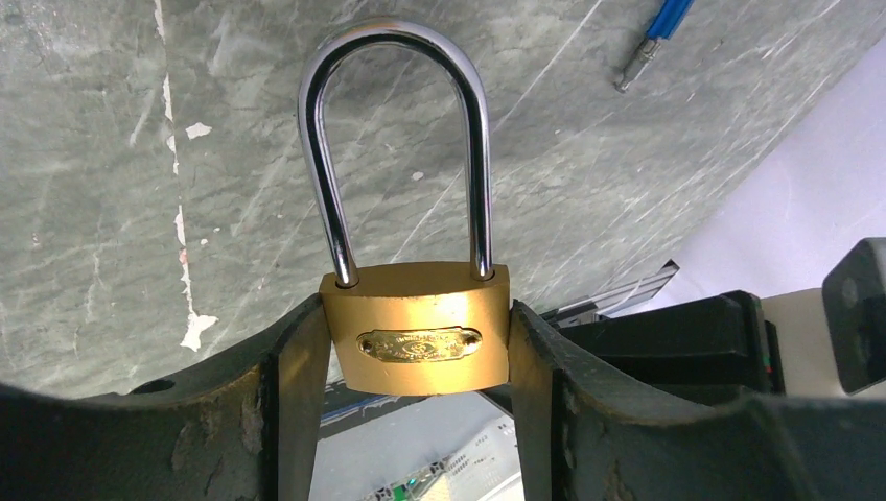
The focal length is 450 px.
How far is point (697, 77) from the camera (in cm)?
31.8
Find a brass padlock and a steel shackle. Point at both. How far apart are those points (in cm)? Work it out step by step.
Brass padlock: pixel (416, 315), depth ≈ 12.7 cm
Steel shackle: pixel (376, 31), depth ≈ 9.5 cm
Offset across the image ≈ 6.5 cm
Depth offset = 12.7 - 9.5 = 3.2 cm
Straight-line distance = sqrt(offset across the image^2 + depth offset^2) = sqrt(6.5^2 + 3.2^2) = 7.2 cm
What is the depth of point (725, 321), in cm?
16.6
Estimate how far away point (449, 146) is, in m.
0.245
